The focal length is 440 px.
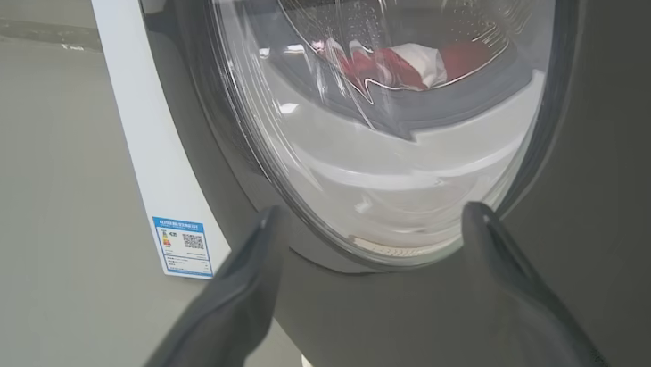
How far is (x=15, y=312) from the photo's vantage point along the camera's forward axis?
675 millimetres

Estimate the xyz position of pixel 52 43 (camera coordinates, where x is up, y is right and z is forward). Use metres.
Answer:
(0.417, -0.808, 1.344)

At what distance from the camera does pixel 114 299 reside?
692 millimetres

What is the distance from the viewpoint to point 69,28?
49.97 inches

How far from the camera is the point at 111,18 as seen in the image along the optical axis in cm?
45.4

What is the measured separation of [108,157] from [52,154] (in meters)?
0.117

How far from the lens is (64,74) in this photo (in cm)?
122.9

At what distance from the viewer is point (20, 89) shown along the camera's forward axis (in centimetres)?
115.8

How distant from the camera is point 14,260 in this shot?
2.445 feet

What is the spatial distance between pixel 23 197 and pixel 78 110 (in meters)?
0.310

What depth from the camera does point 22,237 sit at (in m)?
0.783

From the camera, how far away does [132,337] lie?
2.111 feet

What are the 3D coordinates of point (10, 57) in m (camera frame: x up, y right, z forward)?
(0.356, -0.886, 1.285)

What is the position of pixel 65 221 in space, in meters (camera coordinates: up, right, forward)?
(-0.064, -0.446, 0.813)

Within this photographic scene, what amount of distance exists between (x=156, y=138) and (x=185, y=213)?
11.9 cm
